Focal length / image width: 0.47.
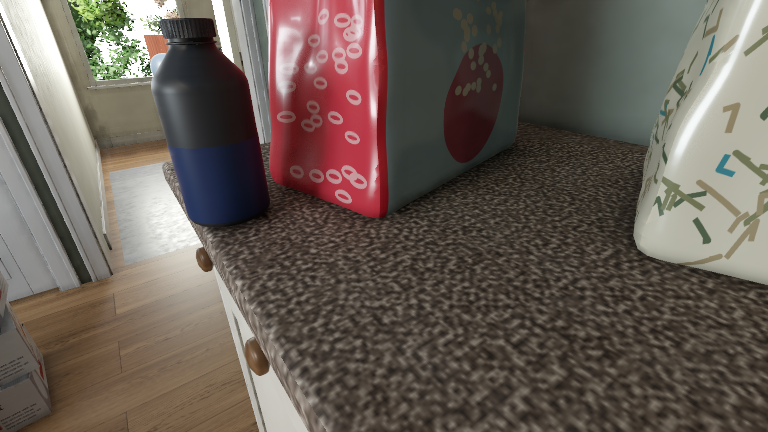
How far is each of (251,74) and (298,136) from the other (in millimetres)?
1752

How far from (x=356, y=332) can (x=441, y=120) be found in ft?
0.942

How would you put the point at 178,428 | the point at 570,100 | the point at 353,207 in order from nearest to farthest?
the point at 353,207, the point at 570,100, the point at 178,428

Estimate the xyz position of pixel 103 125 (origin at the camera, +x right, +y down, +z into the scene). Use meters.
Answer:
(-3.041, -0.981, 4.027)

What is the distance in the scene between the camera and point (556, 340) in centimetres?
24.7

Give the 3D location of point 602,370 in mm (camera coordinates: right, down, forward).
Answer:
(132, 94, 225)

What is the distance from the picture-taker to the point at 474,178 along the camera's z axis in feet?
1.687

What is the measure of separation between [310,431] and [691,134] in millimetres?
347

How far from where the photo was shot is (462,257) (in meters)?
0.339

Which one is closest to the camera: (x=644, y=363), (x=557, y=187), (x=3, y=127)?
(x=644, y=363)

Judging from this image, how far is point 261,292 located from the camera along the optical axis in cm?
30.1

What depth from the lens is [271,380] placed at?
53.3 centimetres

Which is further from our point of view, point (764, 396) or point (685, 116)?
point (685, 116)

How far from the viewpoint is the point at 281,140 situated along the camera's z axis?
1.601 feet

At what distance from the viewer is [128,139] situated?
419.1 cm

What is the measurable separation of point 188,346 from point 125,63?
30.114 ft

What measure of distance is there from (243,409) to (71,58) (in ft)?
13.918

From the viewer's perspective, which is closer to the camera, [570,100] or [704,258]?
[704,258]

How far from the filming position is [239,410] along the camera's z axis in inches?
47.66

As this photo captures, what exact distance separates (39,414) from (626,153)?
5.828ft

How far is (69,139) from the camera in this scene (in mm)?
2083

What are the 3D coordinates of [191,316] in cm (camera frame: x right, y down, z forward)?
(-84.0, 43.9, 162.1)

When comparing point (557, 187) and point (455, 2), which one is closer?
point (455, 2)
